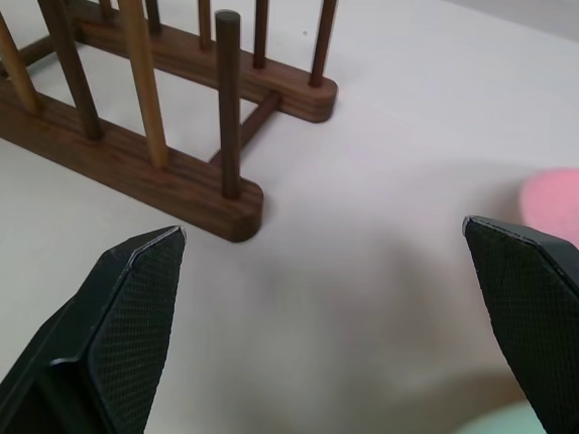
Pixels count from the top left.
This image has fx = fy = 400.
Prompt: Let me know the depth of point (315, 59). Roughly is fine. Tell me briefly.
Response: Looks like 23 cm.

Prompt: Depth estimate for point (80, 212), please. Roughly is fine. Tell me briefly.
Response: That's 18 cm.

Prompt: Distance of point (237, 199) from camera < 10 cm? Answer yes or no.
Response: No.

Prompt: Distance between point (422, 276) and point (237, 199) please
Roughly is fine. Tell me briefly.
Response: Somewhere around 9 cm.

